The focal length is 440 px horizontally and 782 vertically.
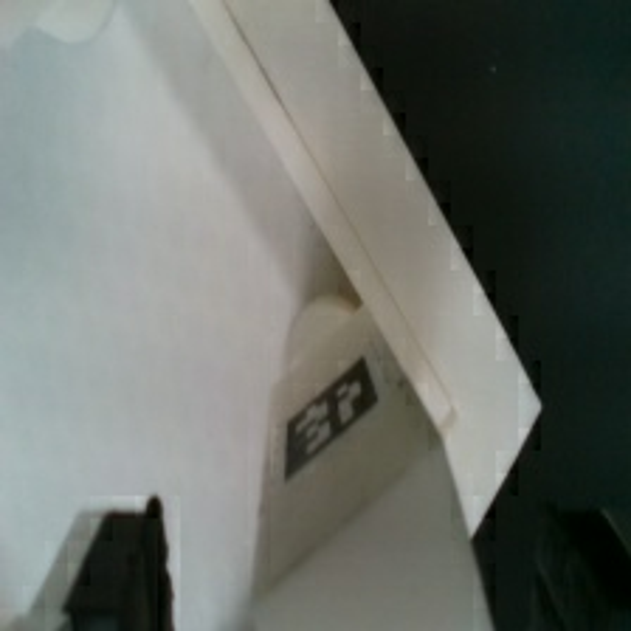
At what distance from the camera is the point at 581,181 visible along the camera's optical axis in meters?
0.168

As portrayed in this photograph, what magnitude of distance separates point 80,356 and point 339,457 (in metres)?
0.111

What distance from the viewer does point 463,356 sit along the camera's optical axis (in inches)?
5.47

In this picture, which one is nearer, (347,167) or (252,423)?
(347,167)

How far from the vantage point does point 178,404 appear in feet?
0.517

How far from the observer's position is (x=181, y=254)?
0.153 m

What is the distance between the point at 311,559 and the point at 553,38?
14.9cm

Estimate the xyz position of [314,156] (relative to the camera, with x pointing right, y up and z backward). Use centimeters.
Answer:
(-0.2, 2.5, -12.8)

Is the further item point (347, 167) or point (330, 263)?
point (330, 263)

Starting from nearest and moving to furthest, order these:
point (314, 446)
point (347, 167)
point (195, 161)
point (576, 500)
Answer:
point (314, 446) < point (347, 167) < point (195, 161) < point (576, 500)

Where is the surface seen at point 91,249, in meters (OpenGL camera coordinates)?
(-0.077, 0.012, -0.150)

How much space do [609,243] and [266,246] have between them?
131mm

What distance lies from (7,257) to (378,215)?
0.122 meters

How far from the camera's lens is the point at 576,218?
0.556 ft

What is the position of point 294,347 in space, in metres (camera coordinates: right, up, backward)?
(-0.009, -0.007, -0.148)

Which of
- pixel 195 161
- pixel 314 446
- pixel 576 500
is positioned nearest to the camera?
pixel 314 446

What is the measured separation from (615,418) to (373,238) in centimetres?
11.9

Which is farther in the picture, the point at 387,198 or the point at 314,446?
the point at 387,198

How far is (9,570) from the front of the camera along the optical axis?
0.157m

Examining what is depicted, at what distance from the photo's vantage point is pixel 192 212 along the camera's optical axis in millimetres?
152

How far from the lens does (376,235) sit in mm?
132

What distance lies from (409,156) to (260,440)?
0.253 ft

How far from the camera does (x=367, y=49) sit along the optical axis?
0.510 ft
